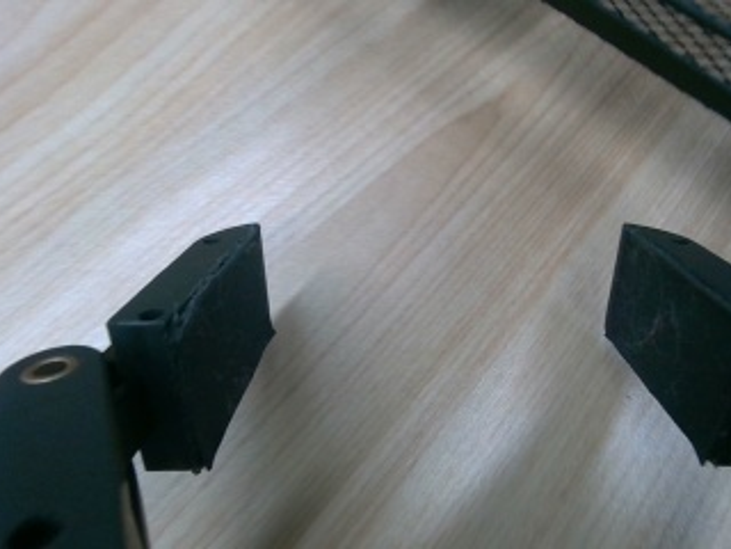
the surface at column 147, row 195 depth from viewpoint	12.1 centimetres
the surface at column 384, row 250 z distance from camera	11.4 centimetres
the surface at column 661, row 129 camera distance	12.6 centimetres
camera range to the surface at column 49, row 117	13.1 centimetres
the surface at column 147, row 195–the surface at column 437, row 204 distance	6.8 centimetres
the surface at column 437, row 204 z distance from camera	11.8 centimetres
